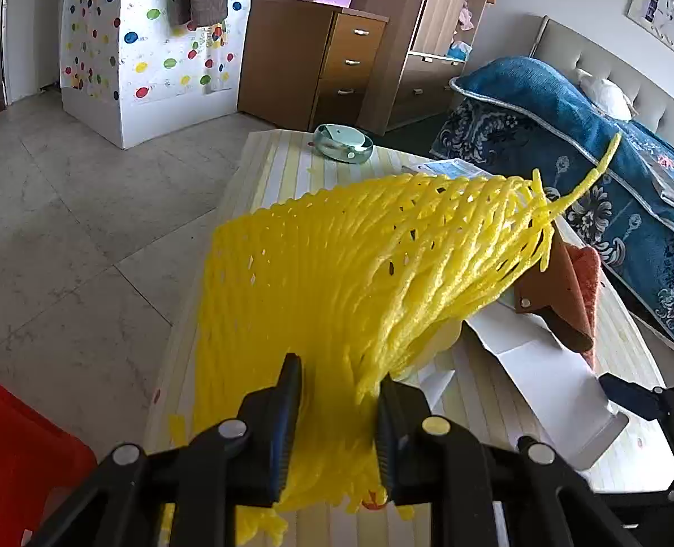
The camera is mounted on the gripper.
white polka-dot cabinet visible: True
the wooden drawer chest located at (316, 63) depth from viewpoint: 46.1 inches
estimated depth of the surface at (511, 43): 72.9 inches
closest between the surface at (490, 264) and the surface at (467, 148): The surface at (490, 264)
